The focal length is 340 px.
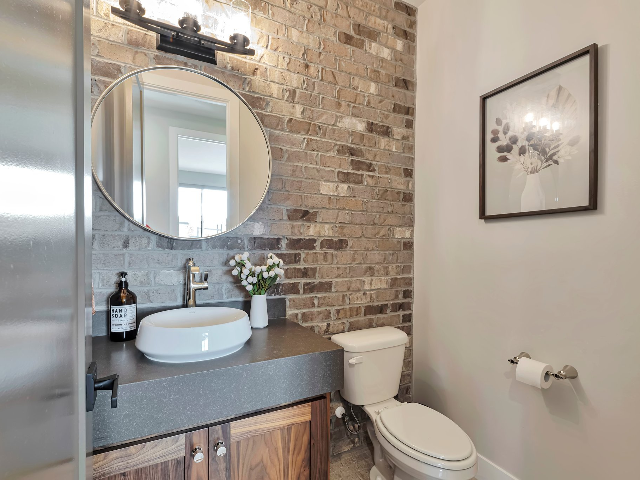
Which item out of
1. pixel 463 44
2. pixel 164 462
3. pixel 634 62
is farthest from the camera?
pixel 463 44

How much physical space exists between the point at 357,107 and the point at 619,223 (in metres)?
1.34

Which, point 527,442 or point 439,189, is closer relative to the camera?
point 527,442

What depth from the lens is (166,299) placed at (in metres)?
1.47

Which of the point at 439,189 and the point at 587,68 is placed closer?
the point at 587,68

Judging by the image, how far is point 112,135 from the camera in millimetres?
1360

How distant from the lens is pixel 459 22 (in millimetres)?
1872

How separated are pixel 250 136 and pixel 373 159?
763mm

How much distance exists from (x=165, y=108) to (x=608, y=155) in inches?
70.6

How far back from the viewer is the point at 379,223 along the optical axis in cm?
204

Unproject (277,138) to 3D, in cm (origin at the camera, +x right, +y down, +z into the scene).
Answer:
(-22, -52, 172)

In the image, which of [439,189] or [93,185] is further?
[439,189]

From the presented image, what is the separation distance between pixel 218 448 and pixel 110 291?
2.47 feet

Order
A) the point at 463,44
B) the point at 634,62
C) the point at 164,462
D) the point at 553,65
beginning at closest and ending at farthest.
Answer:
the point at 164,462 < the point at 634,62 < the point at 553,65 < the point at 463,44

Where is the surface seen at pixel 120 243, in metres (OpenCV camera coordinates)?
(-0.82, 0.01, 1.39)

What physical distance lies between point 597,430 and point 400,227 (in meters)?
1.29

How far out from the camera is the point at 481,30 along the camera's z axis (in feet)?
5.76

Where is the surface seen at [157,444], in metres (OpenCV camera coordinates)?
(-0.48, 0.61, 1.01)

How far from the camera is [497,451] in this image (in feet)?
5.42

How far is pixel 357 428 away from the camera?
191 cm

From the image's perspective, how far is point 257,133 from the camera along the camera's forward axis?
1.65 metres

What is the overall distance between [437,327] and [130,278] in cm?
165

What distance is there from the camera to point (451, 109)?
6.32ft
